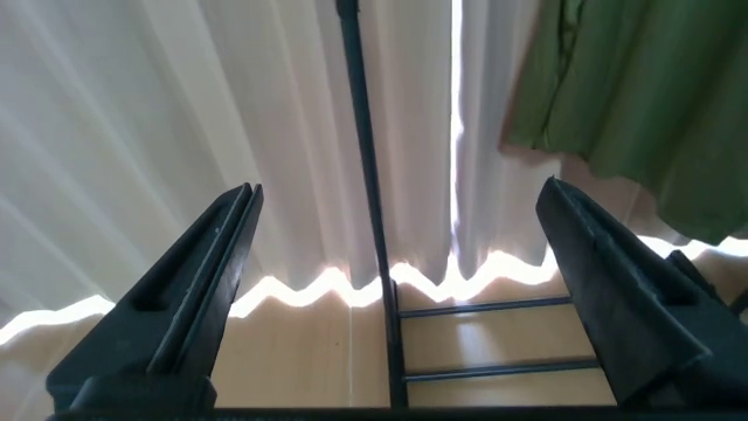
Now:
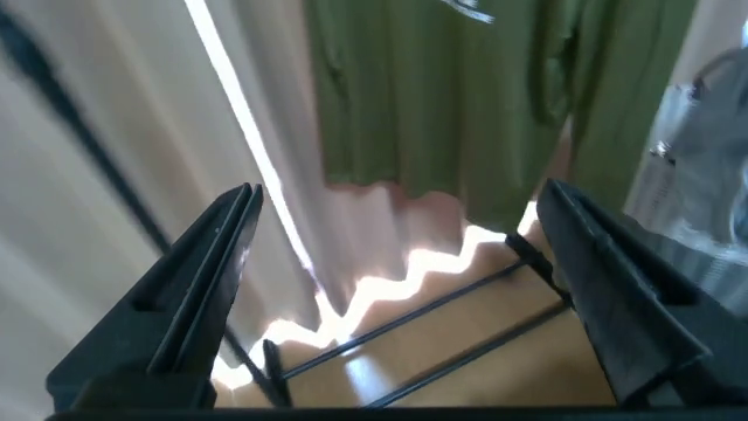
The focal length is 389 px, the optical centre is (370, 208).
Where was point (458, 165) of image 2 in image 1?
[671, 154]
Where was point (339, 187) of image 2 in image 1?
[511, 152]
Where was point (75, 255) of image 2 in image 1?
[278, 149]
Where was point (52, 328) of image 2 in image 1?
hidden
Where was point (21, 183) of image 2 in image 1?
[265, 76]
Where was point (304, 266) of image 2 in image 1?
[451, 220]
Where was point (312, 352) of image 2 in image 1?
[428, 302]
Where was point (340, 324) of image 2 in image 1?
[462, 286]
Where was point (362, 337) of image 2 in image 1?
[480, 305]
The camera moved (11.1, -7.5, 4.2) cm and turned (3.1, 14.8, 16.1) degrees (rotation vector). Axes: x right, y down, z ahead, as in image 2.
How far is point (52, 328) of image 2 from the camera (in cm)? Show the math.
Same point in image 1: hidden, so can't triangulate
Estimated depth: about 72.0 cm
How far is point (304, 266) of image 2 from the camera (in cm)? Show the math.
Same point in image 1: (451, 220)
Lens distortion: small
With the camera's turn undone = (451, 220) rotated by (-3.1, -14.8, -16.1) degrees = (354, 232)
Parallax in x = 354 - 304 = 50 px
Pixels from centre = 354 - 370 = -16 px
Depth = (focal length * move right - pixels from centre * move ahead) / parallax = (389 * 11.1 - (-16) * 4.2) / 50 = (4317.9 - (-67.2)) / 50 = 4385.1 / 50 = 87.7 cm
